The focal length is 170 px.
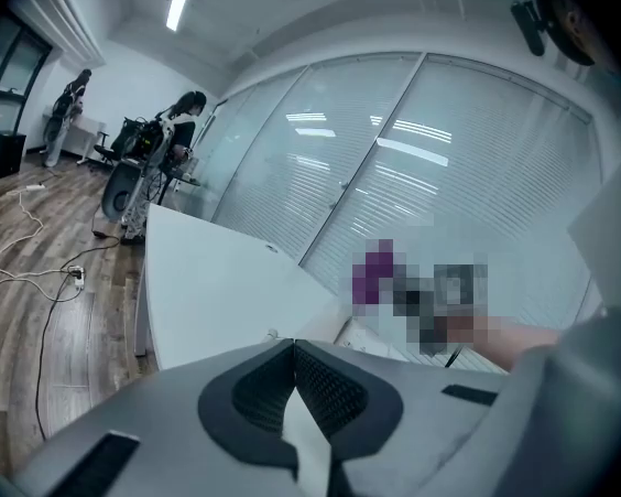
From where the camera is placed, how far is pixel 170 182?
1.510 meters

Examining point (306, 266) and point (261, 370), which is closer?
point (261, 370)

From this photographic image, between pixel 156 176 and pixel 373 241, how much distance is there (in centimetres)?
164.0

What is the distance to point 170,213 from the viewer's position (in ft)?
1.371

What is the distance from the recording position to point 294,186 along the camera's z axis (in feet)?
3.015

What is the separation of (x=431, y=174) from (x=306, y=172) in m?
0.609

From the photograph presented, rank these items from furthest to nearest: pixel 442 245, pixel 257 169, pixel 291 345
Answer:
1. pixel 257 169
2. pixel 442 245
3. pixel 291 345

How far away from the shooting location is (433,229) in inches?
21.52

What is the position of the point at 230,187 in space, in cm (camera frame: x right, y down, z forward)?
(-69.0, -54.3, 132.6)

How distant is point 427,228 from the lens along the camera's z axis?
55.8cm

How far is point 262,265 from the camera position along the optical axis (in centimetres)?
51.8

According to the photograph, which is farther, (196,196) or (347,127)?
(196,196)

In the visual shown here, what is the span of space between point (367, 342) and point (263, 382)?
0.941 ft

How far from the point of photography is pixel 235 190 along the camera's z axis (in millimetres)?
1276

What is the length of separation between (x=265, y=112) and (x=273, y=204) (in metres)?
1.141

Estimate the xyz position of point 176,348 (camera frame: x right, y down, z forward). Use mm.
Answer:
(-145, 109, 130)

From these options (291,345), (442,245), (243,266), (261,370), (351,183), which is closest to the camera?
(261,370)

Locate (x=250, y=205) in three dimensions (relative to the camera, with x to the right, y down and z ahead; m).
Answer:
(-0.415, -0.306, 1.104)

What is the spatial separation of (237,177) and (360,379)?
5.105ft

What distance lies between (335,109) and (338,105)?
0.042 metres

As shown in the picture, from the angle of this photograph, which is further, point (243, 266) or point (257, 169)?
point (257, 169)

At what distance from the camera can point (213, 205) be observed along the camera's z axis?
1458 millimetres

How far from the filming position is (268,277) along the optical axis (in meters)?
0.456
